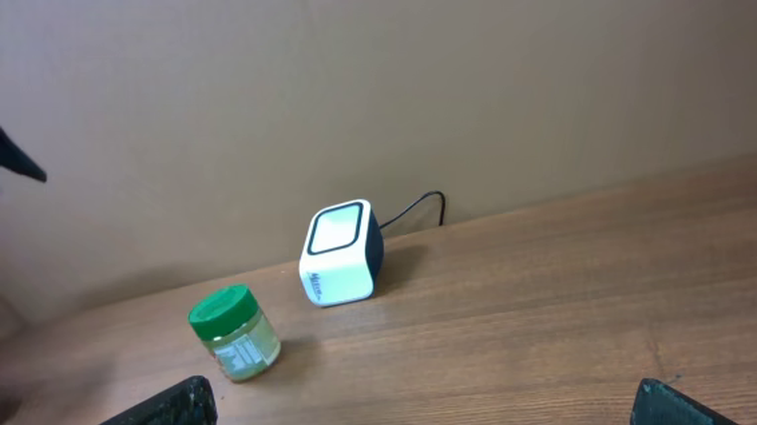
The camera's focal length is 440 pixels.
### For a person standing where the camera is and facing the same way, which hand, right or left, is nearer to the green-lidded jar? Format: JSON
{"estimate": "left"}

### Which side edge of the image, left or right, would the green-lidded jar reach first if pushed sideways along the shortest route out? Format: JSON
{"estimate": "left"}

